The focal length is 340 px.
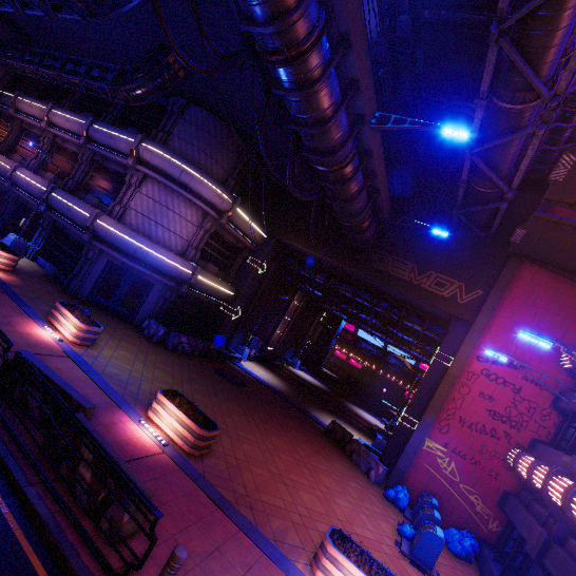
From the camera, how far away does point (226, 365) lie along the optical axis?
21.7 meters

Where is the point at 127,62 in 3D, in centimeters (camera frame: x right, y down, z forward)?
(-906, -1260, 1877)

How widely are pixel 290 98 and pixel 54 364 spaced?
10.8 metres

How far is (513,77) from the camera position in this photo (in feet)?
34.1

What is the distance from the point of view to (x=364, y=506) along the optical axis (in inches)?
499

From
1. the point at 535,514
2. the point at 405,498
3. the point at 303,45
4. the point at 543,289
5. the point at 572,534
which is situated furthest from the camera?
the point at 543,289

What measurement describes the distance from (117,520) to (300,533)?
524cm

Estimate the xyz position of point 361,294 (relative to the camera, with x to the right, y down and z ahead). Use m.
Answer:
(5.18, 0.52, 24.49)

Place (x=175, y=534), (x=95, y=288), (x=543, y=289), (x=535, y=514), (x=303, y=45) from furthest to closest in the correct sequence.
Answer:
(x=95, y=288), (x=543, y=289), (x=535, y=514), (x=303, y=45), (x=175, y=534)

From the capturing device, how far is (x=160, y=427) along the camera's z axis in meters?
9.82

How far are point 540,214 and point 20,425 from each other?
56.0 feet

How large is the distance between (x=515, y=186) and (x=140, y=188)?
58.4 ft

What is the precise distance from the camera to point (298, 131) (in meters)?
13.1

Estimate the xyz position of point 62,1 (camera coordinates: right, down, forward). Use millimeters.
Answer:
(-7370, -9329, 10852)

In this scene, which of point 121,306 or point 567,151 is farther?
point 121,306

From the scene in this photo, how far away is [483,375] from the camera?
15.8 m

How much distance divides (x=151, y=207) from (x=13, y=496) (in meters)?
15.2

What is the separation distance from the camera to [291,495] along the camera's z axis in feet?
34.3

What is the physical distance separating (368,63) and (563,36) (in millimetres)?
4849

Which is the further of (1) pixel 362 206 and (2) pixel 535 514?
(1) pixel 362 206

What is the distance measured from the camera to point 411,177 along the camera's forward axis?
22.0 metres

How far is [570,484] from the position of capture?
29.8 feet

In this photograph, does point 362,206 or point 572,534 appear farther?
point 362,206
